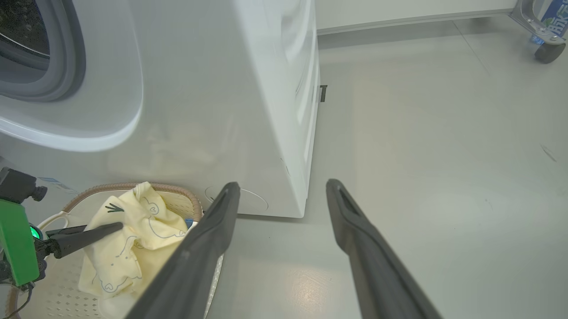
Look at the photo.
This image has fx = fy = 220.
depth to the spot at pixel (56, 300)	33.9 centimetres
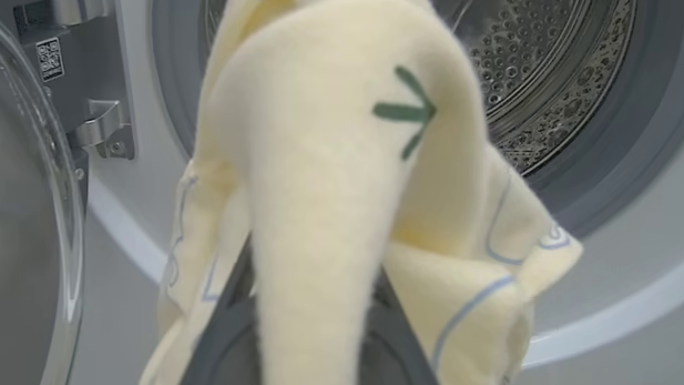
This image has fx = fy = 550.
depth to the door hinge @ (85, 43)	29.2 centimetres
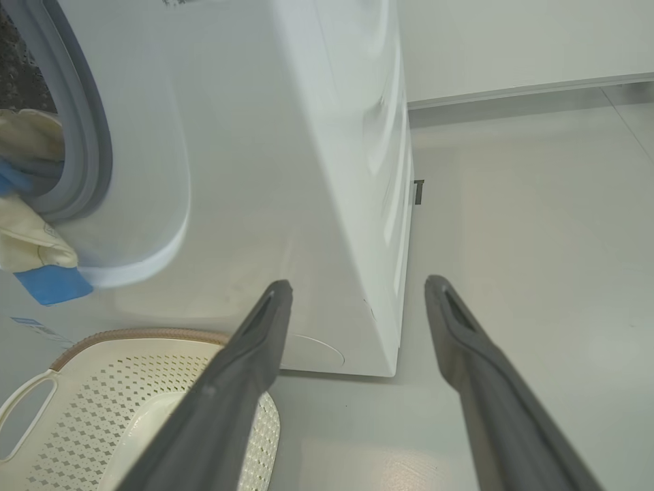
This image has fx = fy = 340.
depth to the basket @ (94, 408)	48.0 centimetres
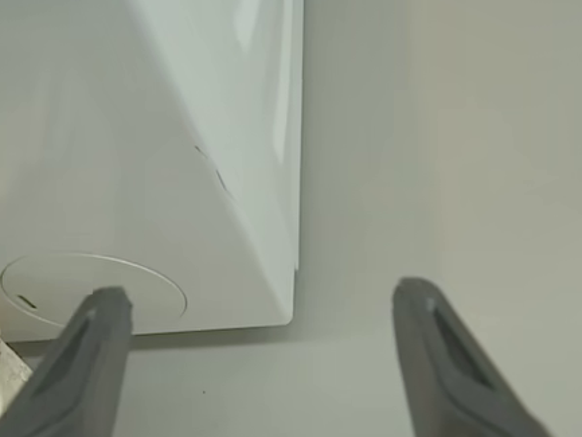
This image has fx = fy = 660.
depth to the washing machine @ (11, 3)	20.5 centimetres
